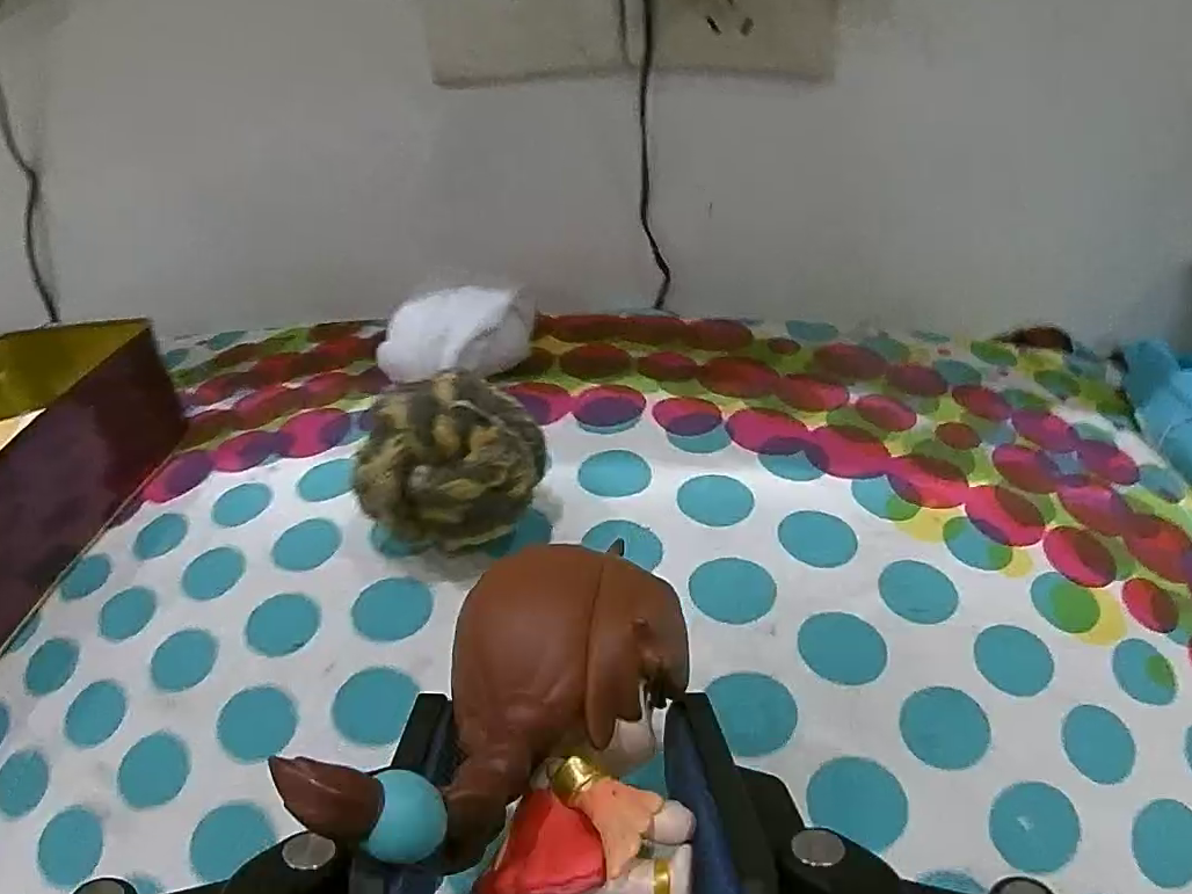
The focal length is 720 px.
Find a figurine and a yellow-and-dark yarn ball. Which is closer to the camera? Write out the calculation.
Figurine: pixel (566, 637), depth ≈ 10.6 cm
Yellow-and-dark yarn ball: pixel (450, 464), depth ≈ 18.3 cm
Compare the depths: 10.6 < 18.3
Closer to the camera: figurine
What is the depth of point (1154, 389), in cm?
22.8
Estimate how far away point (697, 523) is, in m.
0.217
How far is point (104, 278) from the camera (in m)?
0.366
